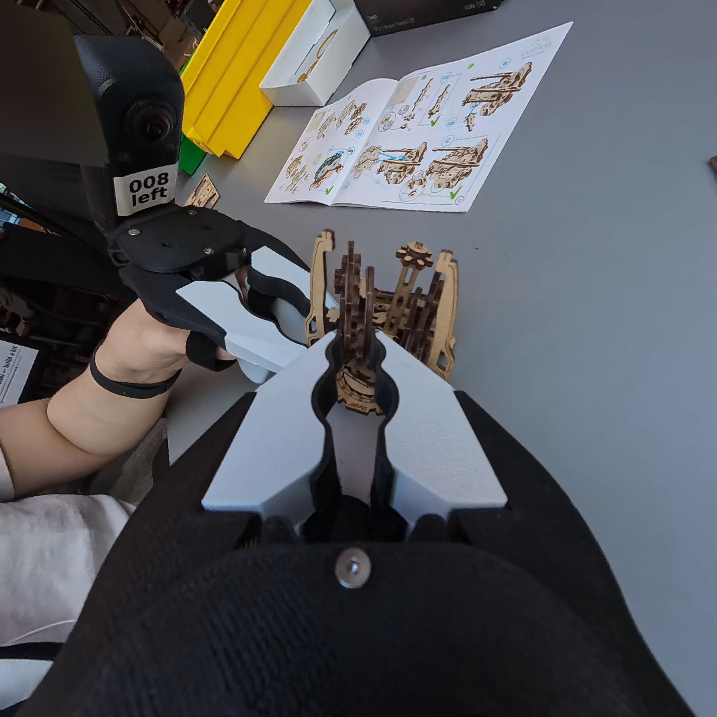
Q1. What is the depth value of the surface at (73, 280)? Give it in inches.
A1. 40.7in.

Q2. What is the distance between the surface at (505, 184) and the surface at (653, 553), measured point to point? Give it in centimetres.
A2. 19.4cm.

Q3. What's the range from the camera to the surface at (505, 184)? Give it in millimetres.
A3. 186mm.

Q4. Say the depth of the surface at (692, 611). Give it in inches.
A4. 3.7in.

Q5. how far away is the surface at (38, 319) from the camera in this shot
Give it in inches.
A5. 81.5in.

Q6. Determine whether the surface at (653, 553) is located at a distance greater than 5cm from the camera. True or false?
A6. True.

